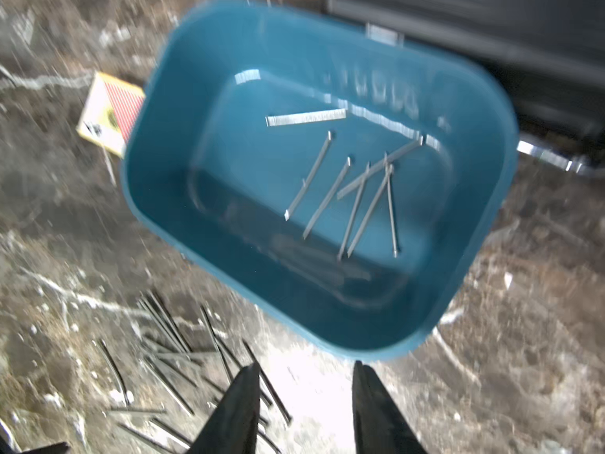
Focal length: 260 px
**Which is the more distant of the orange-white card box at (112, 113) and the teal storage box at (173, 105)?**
The orange-white card box

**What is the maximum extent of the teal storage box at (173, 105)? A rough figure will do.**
Approx. 25 cm

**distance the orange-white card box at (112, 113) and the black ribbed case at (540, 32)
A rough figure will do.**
Approx. 35 cm

